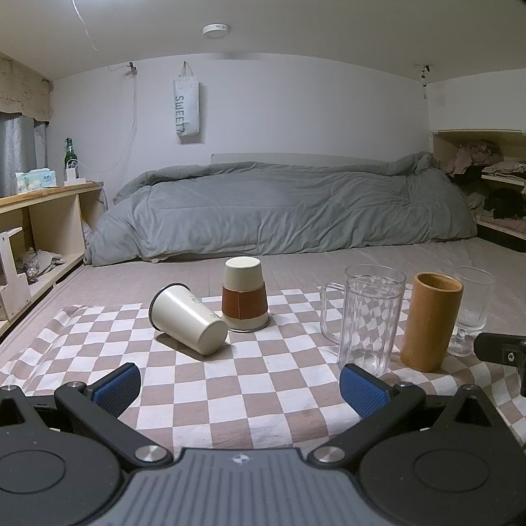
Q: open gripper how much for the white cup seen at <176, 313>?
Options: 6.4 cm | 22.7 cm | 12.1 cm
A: 6.4 cm
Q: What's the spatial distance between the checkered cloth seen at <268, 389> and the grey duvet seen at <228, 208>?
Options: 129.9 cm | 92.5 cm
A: 92.5 cm
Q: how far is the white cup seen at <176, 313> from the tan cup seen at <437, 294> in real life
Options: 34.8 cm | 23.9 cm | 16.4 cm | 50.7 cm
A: 34.8 cm
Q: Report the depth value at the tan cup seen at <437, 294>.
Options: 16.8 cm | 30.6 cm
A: 30.6 cm
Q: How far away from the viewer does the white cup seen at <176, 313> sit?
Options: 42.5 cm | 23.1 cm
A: 42.5 cm
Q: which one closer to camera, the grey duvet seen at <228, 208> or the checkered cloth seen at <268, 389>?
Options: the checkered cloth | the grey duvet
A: the checkered cloth
